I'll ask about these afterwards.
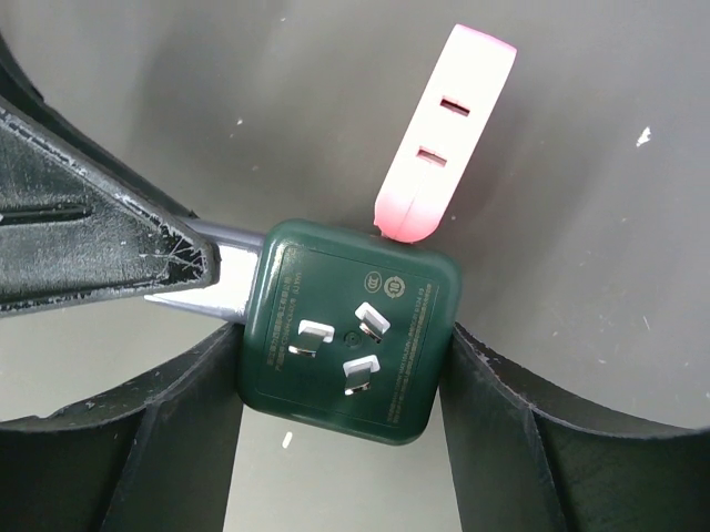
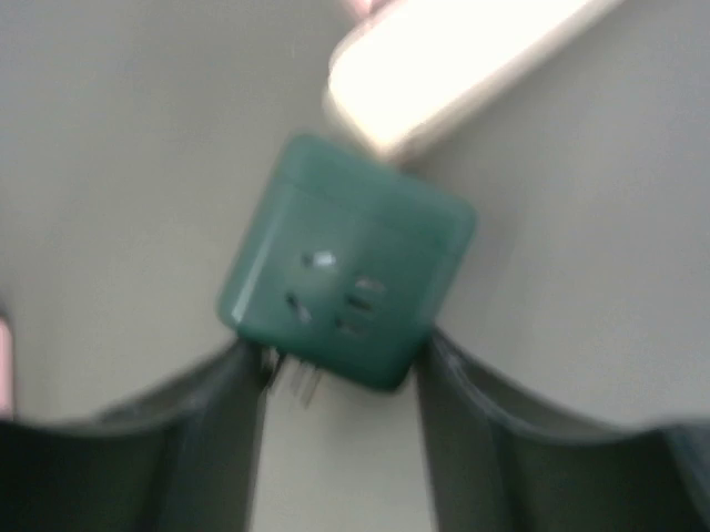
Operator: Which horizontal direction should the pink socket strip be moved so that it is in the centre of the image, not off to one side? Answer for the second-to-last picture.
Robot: left
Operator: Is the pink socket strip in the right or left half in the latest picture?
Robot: left
